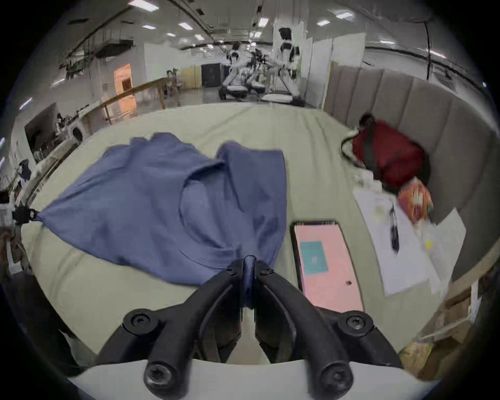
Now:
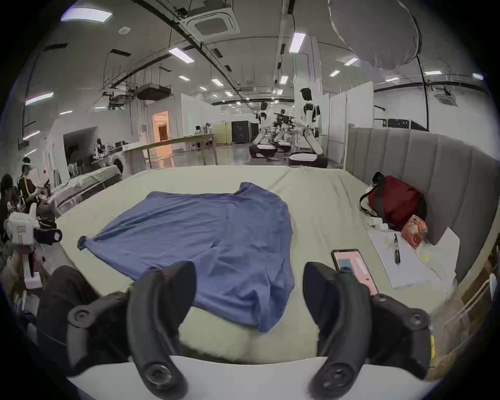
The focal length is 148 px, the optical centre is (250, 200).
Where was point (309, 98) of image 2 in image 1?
[288, 38]
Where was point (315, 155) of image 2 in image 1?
[290, 97]
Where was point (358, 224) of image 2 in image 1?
[339, 179]
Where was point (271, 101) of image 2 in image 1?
[247, 44]
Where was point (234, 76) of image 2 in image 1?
[206, 20]
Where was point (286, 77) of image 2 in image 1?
[266, 20]
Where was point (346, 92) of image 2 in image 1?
[333, 39]
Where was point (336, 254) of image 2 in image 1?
[298, 229]
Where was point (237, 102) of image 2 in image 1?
[209, 46]
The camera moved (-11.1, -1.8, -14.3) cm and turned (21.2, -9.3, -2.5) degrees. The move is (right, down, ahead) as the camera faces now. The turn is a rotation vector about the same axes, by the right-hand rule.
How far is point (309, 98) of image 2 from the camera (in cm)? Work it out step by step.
Match in image 1: (288, 38)
Lens distortion: too large to triangulate
Depth by eye ~ 202.2 cm
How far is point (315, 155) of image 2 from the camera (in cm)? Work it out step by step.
Match in image 1: (290, 97)
Lens distortion: too large to triangulate
Depth by eye ~ 233.1 cm
